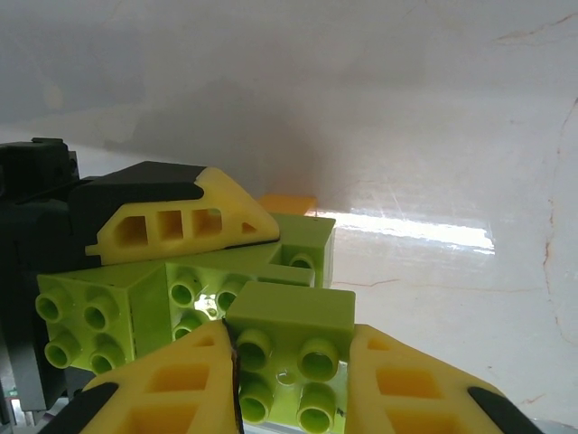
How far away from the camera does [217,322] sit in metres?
0.089

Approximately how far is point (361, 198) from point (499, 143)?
0.237 ft

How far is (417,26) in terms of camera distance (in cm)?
16.0

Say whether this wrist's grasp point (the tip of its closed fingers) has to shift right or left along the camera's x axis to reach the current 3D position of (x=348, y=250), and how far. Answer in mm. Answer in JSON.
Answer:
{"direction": "right", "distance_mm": 35}

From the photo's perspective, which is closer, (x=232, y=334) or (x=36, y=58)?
(x=232, y=334)

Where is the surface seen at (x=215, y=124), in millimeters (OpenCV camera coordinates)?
(-41, -53, 203)

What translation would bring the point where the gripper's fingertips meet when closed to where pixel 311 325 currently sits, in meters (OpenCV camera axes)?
(0.004, -0.009, -0.012)

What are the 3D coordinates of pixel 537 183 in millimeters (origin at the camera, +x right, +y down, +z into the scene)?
(123, -16, 173)

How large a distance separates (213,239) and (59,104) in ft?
0.578

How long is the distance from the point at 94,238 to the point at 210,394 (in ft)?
0.230

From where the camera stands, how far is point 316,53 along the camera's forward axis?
17.5cm

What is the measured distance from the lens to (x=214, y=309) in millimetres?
116

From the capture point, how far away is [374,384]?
64 millimetres

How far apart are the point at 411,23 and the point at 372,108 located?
0.040m

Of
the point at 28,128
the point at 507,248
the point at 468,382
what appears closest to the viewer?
the point at 468,382

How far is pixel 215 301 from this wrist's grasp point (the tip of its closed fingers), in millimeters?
31

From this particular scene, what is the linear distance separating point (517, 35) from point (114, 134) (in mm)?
222

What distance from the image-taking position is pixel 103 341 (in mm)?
111

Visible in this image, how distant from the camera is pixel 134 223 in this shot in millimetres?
118

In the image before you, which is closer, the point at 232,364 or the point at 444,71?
the point at 232,364

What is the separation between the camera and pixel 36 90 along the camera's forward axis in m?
0.225

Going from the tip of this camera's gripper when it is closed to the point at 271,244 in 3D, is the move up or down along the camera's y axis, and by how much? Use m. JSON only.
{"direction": "up", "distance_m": 0.024}

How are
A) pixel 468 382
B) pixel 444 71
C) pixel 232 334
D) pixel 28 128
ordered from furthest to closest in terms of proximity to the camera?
pixel 28 128, pixel 444 71, pixel 232 334, pixel 468 382

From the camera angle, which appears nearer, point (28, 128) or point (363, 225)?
point (363, 225)

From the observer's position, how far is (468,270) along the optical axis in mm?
200

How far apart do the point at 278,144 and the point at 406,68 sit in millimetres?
75

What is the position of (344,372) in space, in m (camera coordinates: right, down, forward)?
(0.013, 0.036, 0.082)
